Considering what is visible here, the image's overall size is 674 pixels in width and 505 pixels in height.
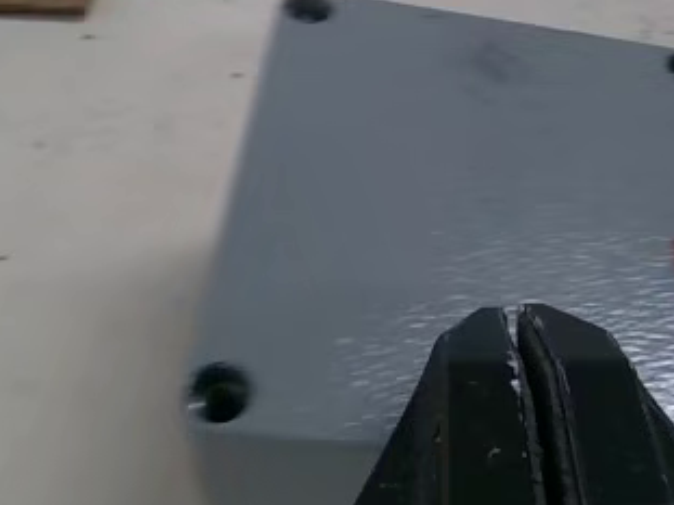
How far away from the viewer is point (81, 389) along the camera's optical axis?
14.9cm

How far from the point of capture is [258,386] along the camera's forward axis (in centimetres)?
9.5

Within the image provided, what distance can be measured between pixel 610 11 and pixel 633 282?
0.132m

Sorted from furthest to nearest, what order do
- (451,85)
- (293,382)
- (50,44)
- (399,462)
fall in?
(50,44) → (451,85) → (293,382) → (399,462)

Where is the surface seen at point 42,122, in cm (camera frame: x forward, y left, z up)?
(18.4, 6.0, 2.7)

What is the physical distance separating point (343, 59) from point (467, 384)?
0.066 metres

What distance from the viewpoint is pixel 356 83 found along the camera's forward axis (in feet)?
0.405

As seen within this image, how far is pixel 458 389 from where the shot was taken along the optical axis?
0.075m

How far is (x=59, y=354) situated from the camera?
153 millimetres

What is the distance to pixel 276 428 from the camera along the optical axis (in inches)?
3.62

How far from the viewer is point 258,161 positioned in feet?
0.377

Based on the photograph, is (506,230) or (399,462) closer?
(399,462)

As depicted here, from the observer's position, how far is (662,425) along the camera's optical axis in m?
0.069

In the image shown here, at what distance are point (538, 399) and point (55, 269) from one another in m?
0.111

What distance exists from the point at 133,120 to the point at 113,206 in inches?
0.92

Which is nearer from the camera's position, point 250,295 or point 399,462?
point 399,462

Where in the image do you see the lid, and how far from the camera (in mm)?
[475, 226], 110 mm

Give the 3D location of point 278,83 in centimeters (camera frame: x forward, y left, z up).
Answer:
(12.3, 0.8, 2.4)
